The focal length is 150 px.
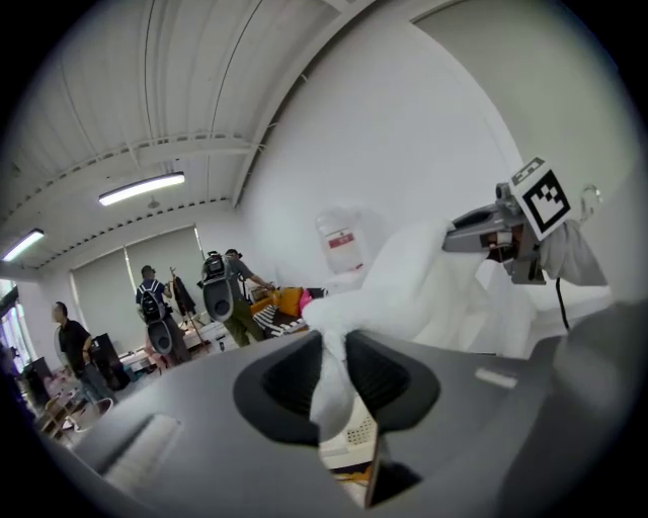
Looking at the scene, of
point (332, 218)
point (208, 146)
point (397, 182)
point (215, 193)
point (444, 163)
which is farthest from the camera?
point (215, 193)

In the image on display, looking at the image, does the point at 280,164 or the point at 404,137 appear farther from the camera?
the point at 280,164

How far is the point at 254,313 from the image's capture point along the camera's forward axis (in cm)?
236.7

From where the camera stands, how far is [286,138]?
54.93 inches

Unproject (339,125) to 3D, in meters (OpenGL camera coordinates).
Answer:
(0.097, 0.999, -0.932)

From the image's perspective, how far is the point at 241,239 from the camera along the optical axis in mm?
3151

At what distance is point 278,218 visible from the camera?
196.1 centimetres

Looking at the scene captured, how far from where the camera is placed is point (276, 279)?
2678 millimetres

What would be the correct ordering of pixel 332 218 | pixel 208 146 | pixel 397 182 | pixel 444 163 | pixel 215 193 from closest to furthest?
pixel 444 163, pixel 397 182, pixel 332 218, pixel 208 146, pixel 215 193

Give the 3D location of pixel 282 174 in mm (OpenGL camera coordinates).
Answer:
(-515, 981, -1618)

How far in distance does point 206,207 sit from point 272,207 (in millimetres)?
2053

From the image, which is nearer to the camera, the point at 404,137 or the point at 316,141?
the point at 404,137

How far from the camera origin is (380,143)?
792 mm

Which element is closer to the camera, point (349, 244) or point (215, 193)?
point (349, 244)

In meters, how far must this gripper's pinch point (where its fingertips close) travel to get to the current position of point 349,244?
0.963

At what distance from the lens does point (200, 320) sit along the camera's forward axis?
8.038 feet

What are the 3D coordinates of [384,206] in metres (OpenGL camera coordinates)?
(0.374, 0.332, -0.927)

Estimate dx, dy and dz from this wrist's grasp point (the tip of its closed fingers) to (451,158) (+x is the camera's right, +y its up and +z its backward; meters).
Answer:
(0.624, 0.560, -0.448)

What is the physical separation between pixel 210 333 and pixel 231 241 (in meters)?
1.936

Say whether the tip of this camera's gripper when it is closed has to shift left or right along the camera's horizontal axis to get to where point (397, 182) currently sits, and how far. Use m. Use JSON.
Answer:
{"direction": "right", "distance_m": 0.418}

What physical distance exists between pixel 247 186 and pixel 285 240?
1.516 metres

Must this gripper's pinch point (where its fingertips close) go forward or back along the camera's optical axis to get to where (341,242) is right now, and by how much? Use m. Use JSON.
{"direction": "forward", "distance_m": 0.913}

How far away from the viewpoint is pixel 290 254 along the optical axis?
2026mm

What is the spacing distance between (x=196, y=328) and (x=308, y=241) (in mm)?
2913

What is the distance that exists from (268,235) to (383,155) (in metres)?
2.027

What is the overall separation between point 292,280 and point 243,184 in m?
2.162

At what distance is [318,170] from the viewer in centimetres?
122.8
